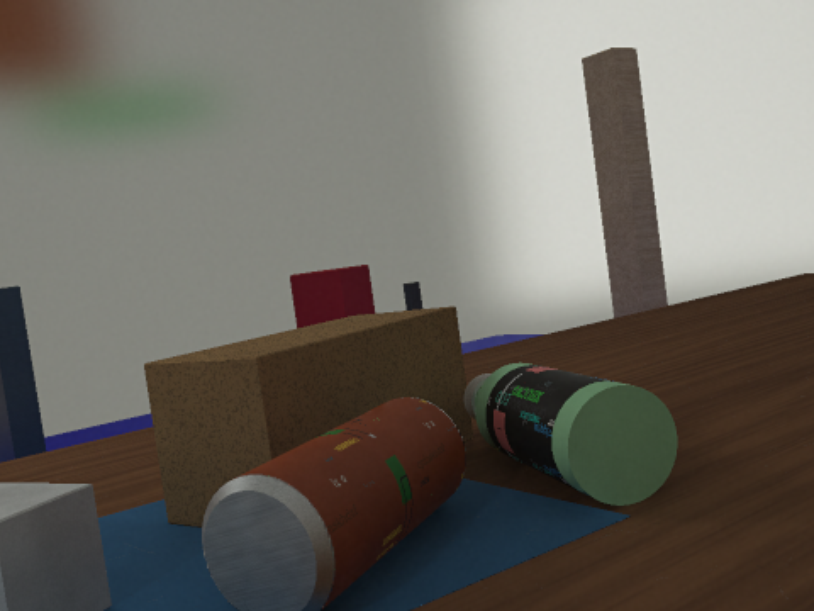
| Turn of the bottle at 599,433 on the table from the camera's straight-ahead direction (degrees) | 16 |
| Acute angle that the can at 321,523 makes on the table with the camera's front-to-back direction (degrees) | 24 |
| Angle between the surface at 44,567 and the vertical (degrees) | 0 |
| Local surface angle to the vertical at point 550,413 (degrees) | 34 |
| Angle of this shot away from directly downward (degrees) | 87 |
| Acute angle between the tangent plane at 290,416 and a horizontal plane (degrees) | 90 |
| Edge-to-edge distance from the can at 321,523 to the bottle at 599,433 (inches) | 1.2 |
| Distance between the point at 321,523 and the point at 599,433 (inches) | 5.6 |
